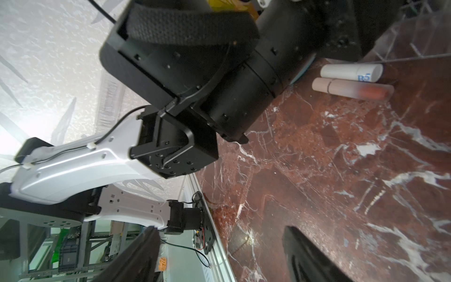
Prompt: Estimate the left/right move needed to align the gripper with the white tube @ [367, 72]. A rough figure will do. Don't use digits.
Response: Right by seventeen centimetres.

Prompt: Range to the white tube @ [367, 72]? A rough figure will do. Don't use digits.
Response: Nineteen centimetres.

